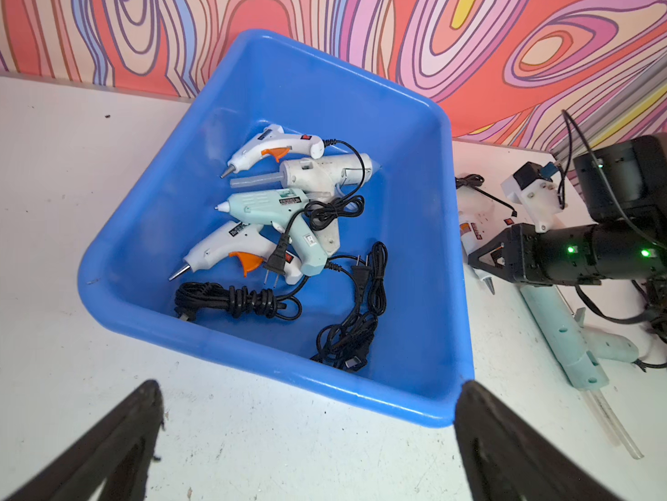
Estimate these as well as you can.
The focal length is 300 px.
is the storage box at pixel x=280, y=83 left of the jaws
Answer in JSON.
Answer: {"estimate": true}
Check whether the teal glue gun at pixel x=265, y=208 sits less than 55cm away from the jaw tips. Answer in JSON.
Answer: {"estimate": true}
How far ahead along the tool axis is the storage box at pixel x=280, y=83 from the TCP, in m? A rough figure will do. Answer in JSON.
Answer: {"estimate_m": 0.43}
